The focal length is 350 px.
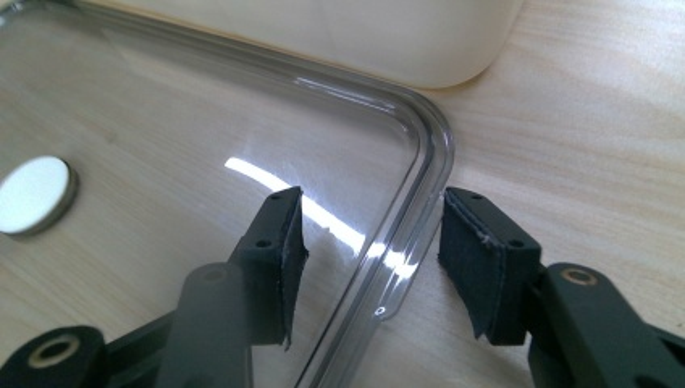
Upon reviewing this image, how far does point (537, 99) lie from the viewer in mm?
129

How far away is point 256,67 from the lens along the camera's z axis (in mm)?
162

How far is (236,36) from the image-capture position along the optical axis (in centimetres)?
16.6

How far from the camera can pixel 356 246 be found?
0.116 metres

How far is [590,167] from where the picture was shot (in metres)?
0.114

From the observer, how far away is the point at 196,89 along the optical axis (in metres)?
0.163

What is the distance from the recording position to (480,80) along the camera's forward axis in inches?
5.41

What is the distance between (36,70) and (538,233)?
0.858 ft

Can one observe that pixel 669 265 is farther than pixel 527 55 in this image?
No

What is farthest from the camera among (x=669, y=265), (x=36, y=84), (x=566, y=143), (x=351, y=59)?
(x=36, y=84)

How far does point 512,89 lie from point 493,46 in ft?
0.062

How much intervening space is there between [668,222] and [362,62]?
11.3 cm

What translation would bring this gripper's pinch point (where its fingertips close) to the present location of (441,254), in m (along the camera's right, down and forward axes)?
(0.022, 0.012, -0.004)

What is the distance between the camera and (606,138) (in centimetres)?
11.8

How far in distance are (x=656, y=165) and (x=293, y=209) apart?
0.115 meters

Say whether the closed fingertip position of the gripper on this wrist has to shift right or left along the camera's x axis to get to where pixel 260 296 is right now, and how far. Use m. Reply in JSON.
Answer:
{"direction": "left", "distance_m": 0.025}

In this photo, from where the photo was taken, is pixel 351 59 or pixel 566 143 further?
pixel 351 59

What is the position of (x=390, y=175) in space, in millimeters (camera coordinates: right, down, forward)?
(17, -6, 126)

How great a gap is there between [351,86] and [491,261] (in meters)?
0.100

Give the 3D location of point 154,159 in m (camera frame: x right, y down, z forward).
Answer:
(-0.080, -0.015, 0.150)

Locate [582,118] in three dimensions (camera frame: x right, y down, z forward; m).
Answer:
(0.085, -0.026, 0.123)

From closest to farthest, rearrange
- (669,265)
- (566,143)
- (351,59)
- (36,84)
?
1. (669,265)
2. (566,143)
3. (351,59)
4. (36,84)

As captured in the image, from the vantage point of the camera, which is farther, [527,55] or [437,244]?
[527,55]

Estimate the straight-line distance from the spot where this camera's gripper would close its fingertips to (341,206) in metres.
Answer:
0.015

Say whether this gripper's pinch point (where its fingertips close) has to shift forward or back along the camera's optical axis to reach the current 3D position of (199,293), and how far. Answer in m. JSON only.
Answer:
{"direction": "back", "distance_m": 0.051}

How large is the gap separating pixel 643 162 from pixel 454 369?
8.9 centimetres

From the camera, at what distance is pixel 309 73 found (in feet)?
0.504
